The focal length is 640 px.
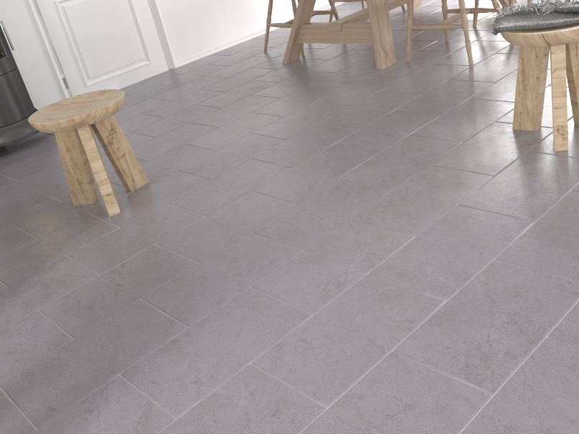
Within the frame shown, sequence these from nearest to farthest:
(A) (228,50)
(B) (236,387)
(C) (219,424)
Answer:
(C) (219,424), (B) (236,387), (A) (228,50)

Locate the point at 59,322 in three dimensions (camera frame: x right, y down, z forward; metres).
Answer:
(-0.78, 0.36, 2.19)

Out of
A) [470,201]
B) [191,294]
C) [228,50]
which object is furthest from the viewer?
[228,50]

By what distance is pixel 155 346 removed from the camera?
1936mm

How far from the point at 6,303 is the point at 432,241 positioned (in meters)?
1.57

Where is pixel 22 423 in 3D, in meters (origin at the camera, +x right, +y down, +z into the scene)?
(-0.73, 0.56, 1.75)

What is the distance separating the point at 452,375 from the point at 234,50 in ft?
15.2

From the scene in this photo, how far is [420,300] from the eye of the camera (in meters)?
1.85

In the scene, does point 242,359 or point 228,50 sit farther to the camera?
point 228,50

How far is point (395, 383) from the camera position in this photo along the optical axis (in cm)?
157

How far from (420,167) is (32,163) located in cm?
245

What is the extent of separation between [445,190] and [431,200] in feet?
0.29

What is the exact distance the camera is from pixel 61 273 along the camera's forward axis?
2.51 metres

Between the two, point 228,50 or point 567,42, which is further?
point 228,50

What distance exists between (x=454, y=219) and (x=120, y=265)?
126cm

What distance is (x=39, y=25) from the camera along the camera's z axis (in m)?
4.73

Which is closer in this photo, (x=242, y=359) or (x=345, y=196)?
(x=242, y=359)

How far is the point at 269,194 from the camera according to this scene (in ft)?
9.04

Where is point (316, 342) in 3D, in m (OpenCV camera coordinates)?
(0.07, 0.35, 1.78)

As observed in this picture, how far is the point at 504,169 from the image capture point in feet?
8.15

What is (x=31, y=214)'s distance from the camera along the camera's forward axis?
3148 mm

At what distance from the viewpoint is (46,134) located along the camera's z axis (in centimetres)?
446

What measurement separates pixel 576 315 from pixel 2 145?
3648mm
